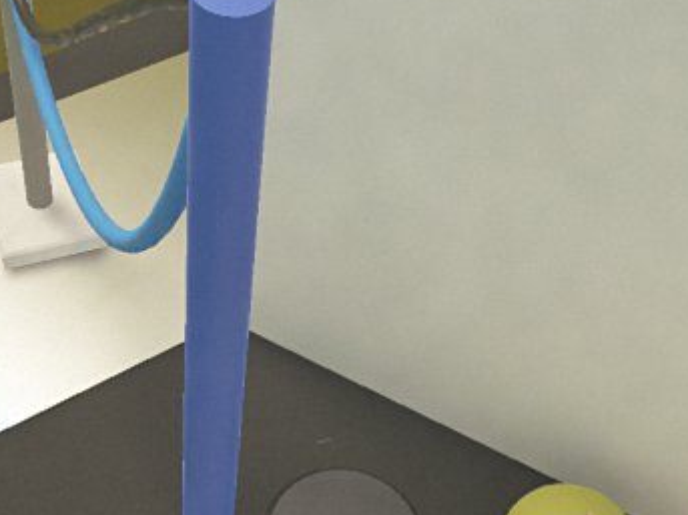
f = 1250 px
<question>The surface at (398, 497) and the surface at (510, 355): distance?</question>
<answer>9.3cm</answer>
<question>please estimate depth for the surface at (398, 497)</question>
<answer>64.7cm</answer>
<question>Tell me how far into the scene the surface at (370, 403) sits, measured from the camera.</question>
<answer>72.3cm</answer>
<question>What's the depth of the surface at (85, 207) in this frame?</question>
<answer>54.9cm</answer>
